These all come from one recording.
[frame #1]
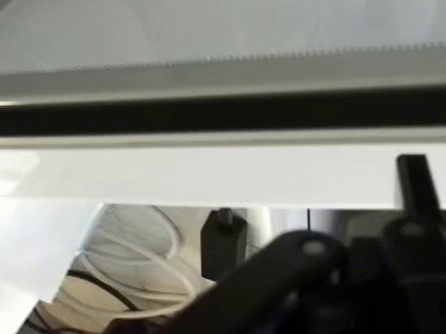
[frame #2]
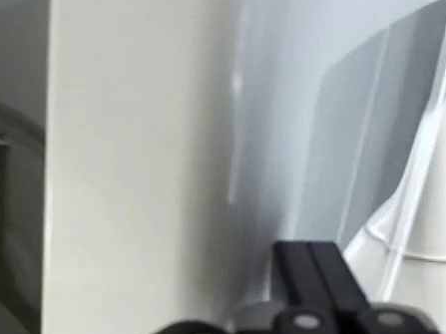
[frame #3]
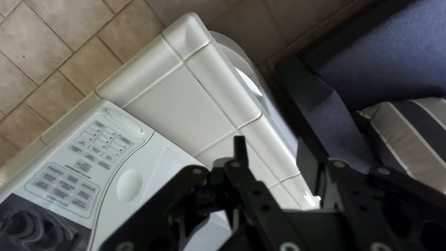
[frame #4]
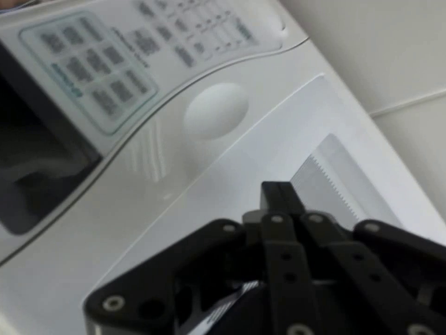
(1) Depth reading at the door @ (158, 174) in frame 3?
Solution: Approx. 38.9 cm.
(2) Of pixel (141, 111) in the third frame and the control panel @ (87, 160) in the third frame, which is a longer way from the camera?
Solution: Pixel (141, 111) in the third frame.
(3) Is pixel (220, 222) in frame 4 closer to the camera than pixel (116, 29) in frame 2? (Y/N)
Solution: Y.
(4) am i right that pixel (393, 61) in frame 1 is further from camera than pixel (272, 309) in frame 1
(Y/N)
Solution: Y.
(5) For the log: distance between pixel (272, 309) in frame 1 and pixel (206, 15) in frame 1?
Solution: Approx. 24.8 cm.
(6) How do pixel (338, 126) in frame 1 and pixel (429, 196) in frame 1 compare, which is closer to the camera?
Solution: Pixel (429, 196) in frame 1.
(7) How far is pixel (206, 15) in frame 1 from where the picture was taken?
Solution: Approx. 33.3 cm.
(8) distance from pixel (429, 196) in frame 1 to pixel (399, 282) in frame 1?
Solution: Approx. 4.0 cm.
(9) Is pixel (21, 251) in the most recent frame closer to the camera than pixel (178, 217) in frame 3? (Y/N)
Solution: N.
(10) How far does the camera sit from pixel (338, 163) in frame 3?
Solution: Approx. 12.9 cm.
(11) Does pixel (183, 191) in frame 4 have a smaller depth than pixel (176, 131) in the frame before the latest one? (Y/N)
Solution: Y.
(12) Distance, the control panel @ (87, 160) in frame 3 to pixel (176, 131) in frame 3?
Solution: Approx. 18.1 cm.
